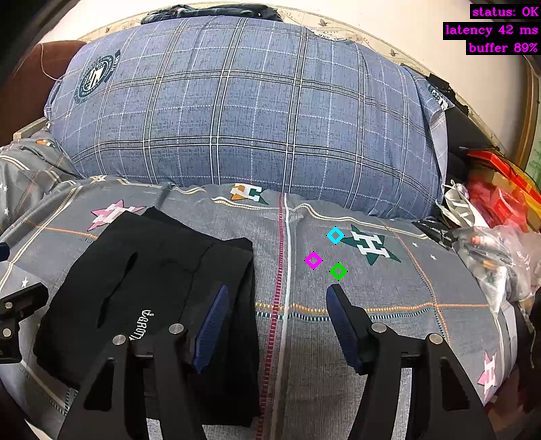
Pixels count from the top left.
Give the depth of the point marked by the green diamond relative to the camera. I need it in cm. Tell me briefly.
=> I'd say 24.8 centimetres.
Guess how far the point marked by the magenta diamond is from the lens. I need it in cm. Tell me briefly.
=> About 25.6 centimetres from the camera.
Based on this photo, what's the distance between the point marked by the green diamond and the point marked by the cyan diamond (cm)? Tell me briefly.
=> Close to 7.8 centimetres.
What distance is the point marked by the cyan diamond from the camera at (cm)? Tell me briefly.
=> Roughly 31.2 centimetres from the viewpoint.
